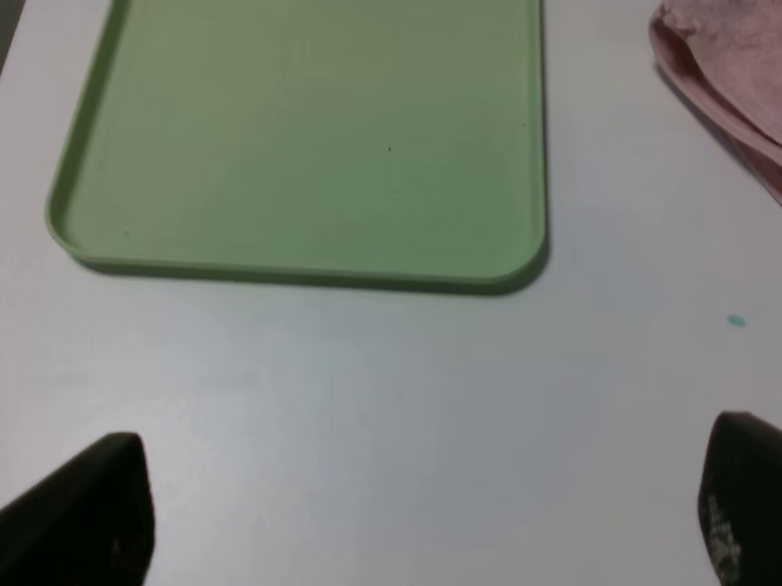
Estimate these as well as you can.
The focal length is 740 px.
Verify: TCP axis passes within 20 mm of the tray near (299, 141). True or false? false
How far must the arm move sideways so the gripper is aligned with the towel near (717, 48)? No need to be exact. right: 185 mm
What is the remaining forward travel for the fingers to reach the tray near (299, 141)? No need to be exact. 314 mm
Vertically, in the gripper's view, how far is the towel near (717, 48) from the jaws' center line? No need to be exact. up: 39 mm
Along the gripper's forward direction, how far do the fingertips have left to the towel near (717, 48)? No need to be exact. 353 mm
